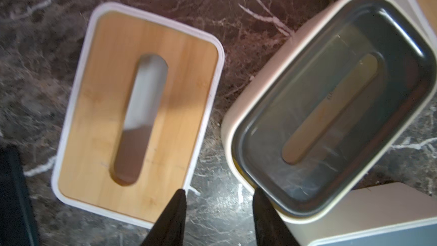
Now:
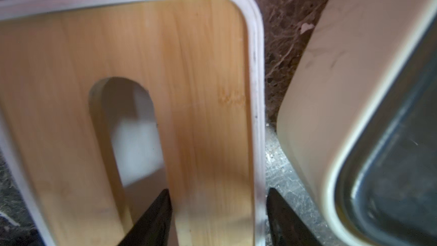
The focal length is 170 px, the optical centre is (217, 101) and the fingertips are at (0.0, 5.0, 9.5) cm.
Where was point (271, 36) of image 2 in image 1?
[234, 75]
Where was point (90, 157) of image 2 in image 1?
[122, 87]
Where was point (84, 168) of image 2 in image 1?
[115, 91]
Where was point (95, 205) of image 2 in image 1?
[108, 115]
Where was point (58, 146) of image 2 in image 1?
[109, 74]
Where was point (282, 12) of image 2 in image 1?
[243, 65]
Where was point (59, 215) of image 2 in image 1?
[83, 112]
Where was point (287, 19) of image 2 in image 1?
[244, 70]
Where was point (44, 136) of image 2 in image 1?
[104, 66]
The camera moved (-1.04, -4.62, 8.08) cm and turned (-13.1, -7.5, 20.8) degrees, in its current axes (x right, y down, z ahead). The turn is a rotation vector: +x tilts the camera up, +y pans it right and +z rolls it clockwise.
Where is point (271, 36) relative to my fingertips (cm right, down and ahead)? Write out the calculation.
Same point in image 1: (234, 75)
Lens distortion: small
With the camera's turn undone = (234, 75) rotated by (13.1, 7.5, -20.8) degrees = (240, 24)
Parallax in x = 240 - 271 = -31 px
Pixels from centre = 240 - 217 = 23 px
Depth = (focal length × move right - pixels from centre × move ahead) / parallax = (170 × (-1.04) - 23 × 8.08) / (-31) = (-176.8 - 185.84) / (-31) = -362.64 / (-31) = 11.7 cm
Right of the camera ≈ 3.7 cm
Down from the camera ≈ -4.2 cm
Offset = (right, down, depth) - fingertips = (3.7, -4.2, 11.7) - (0.0, 5.0, 9.5) = (3.7, -9.2, 2.2) cm
Between the fingers? no
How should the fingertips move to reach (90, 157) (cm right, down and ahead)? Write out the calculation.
Same point in image 1: (122, 87)
Lens distortion: small
With the camera's turn undone = (122, 87) rotated by (13.1, 7.5, -20.8) degrees = (142, 80)
Parallax in y = 80 - 157 = -77 px
Pixels from centre = 80 - 101 = -21 px
Depth = (focal length × move down - pixels from centre × move ahead) / parallax = (170 × (-4.62) - (-21) × 8.08) / (-77) = (-785.4 - (-169.68)) / (-77) = -615.72 / (-77) = 8.0 cm
Right of the camera = (x - centre x) × depth / focal length = (90 - 217) × 8.0 / 170 = -6.0 cm
Down from the camera = (y - centre y) × depth / focal length = (157 - 101) × 8.0 / 170 = 2.6 cm
Offset = (right, down, depth) - fingertips = (-6.0, 2.6, 8.0) - (0.0, 5.0, 9.5) = (-6.0, -2.4, -1.5) cm
Between the fingers? no
